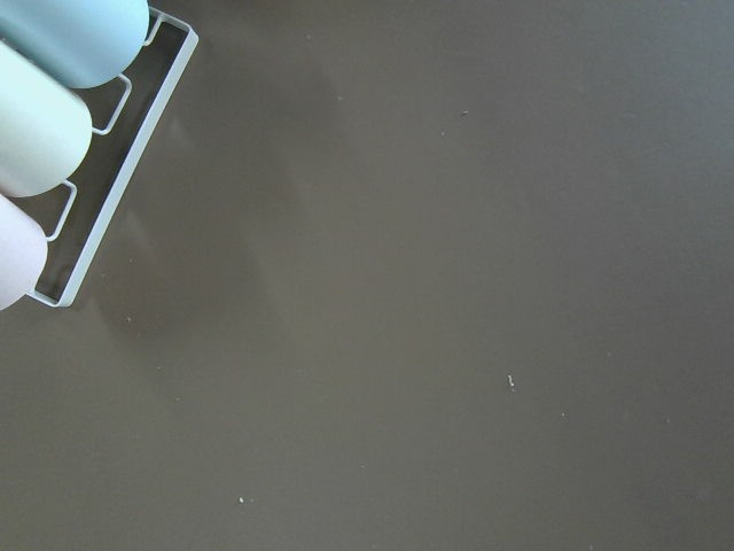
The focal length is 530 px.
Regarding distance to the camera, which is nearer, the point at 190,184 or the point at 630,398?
the point at 630,398

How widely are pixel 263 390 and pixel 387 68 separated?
245 millimetres

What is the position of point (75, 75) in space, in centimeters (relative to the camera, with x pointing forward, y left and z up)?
(29.8, 16.4, 11.4)

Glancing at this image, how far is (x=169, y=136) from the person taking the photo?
1.276 ft

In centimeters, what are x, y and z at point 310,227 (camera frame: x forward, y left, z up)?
(37.9, 4.1, 3.6)

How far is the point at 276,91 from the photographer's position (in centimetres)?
38.5

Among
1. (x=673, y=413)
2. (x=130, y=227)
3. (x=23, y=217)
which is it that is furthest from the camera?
(x=130, y=227)

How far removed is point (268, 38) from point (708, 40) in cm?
30.8

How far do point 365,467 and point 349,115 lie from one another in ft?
0.812

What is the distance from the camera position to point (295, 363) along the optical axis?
375 mm

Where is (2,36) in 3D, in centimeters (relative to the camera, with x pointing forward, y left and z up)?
(27.2, 18.7, 12.5)

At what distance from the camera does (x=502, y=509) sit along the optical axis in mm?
360

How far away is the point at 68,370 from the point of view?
0.386 meters

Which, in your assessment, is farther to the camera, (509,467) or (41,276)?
(41,276)

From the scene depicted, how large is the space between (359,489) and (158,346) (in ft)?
0.571

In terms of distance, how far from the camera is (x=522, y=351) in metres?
0.365

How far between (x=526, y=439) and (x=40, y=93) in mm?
357

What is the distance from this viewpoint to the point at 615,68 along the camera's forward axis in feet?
1.213

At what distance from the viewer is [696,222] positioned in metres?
0.361

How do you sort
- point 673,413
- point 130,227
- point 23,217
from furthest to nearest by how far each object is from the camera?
point 130,227
point 673,413
point 23,217

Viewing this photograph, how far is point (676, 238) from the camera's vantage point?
1.186 feet

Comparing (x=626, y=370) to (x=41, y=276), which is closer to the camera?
(x=626, y=370)

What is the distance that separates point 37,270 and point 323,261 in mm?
174
